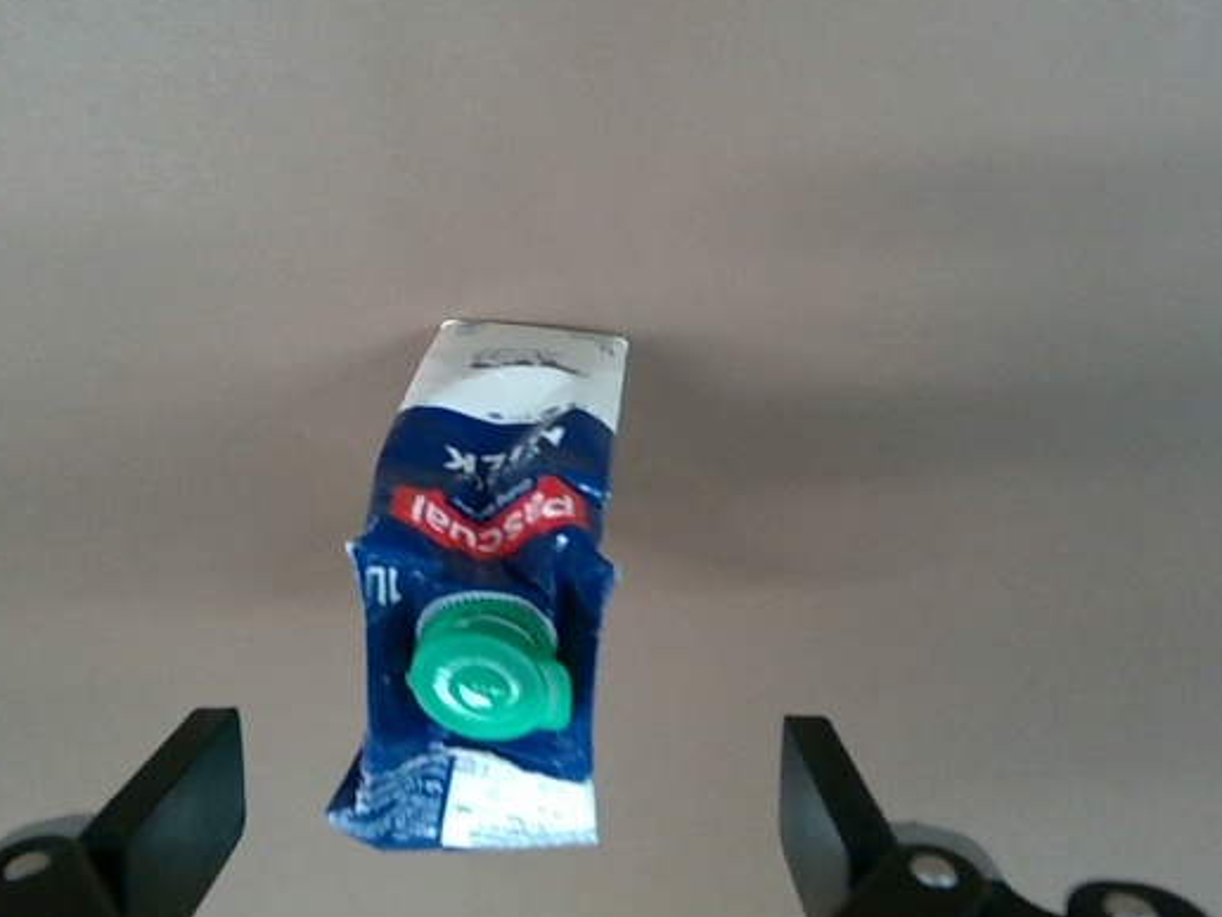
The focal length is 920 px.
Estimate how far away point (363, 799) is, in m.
0.199
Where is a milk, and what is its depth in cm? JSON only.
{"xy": [496, 614], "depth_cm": 19.2}
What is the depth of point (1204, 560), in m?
0.389
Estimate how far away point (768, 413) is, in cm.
37.4
